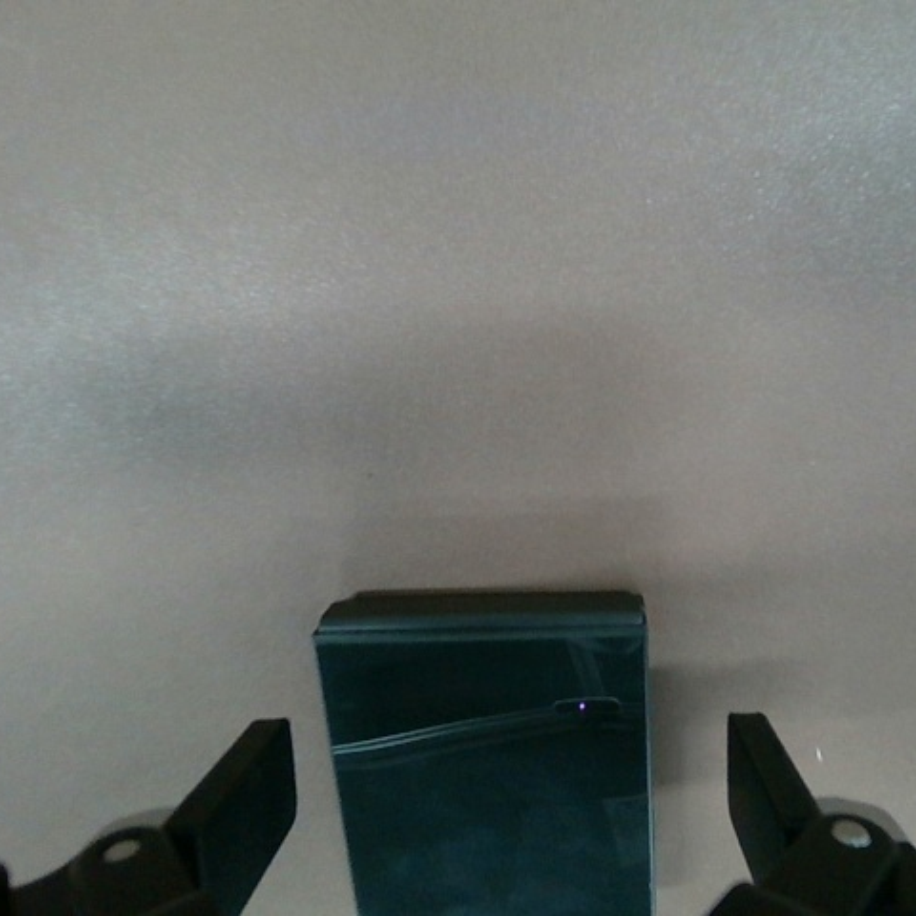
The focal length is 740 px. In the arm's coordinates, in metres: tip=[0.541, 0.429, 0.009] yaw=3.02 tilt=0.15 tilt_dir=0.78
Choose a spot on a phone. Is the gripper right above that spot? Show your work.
Phone: pixel (479, 821)
Spot straight below the gripper: (511, 729)
Error right in the picture: about -0.007 m
Error up in the picture: about -0.018 m
Picture right, in the arm's axes = (cos(yaw), sin(yaw)) = (cos(3.02), sin(3.02)) = (-0.993, 0.121)
Picture up, in the arm's axes = (-sin(yaw), cos(yaw)) = (-0.121, -0.993)
Move = error right * picture right + error up * picture up = -0.007 * (-0.993, 0.121) + (-0.018) * (-0.121, -0.993) = (0.009, 0.017) m
Target = tip + move = (0.541, 0.429) + (0.009, 0.017) = (0.550, 0.446) m
Distance to move = sqrt(0.009^2 + 0.017^2) = 0.019 m
Lined up (within 0.02 m)? 0.019 < 0.02, so yes
